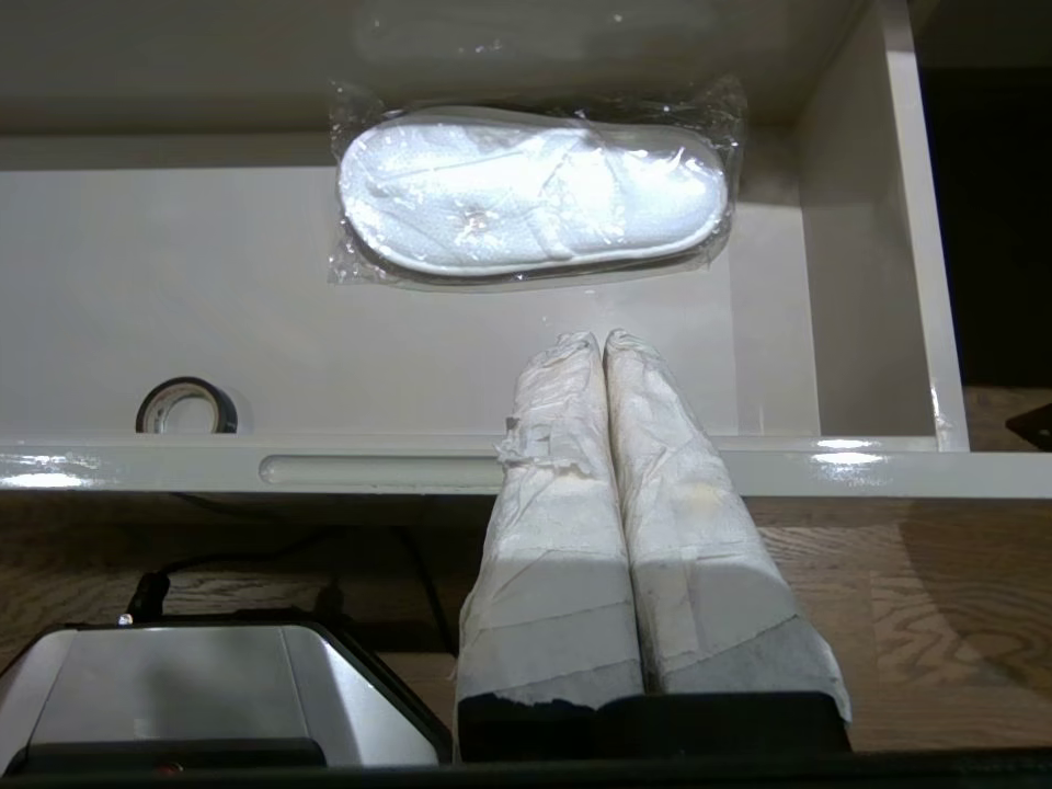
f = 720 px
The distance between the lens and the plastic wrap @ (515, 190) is 50 cm.
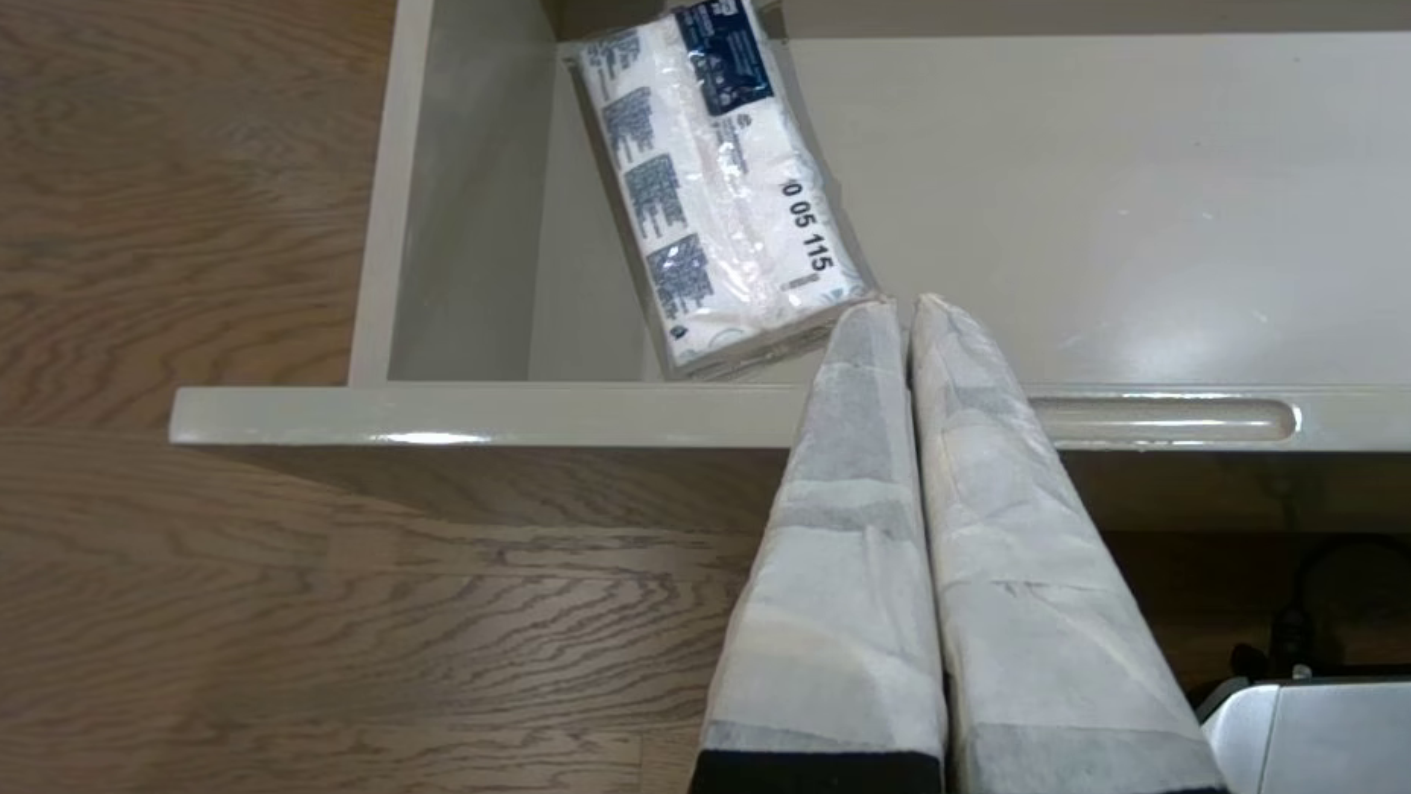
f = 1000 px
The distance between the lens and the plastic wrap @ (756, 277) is 49 cm.
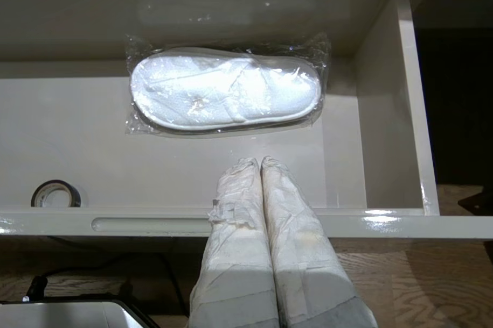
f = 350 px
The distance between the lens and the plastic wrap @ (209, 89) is 50 cm.
